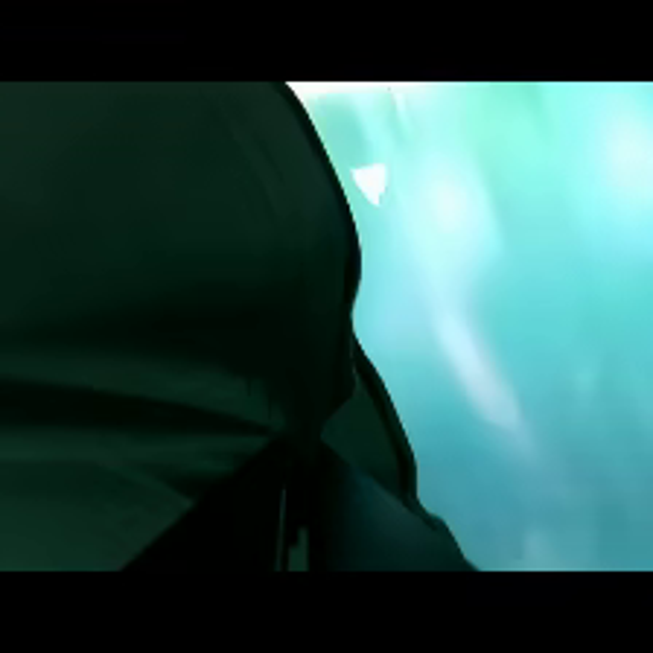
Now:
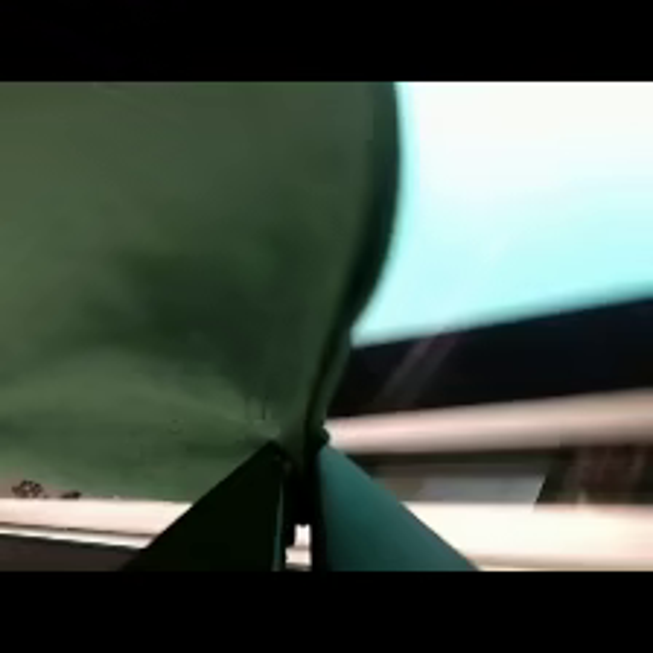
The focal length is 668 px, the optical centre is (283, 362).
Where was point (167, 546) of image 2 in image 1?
on the gripper
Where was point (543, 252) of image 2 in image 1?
out of view
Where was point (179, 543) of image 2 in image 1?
on the gripper
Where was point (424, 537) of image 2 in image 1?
on the gripper
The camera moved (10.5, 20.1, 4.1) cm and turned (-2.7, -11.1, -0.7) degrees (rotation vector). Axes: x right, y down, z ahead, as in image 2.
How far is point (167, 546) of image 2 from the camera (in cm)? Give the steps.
Match in image 1: it moves with the camera, so can't triangulate
Depth by eye ≈ 10.5 cm
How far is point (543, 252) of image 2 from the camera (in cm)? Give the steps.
Match in image 1: out of view, so can't triangulate
Depth by eye ≈ 22.1 cm
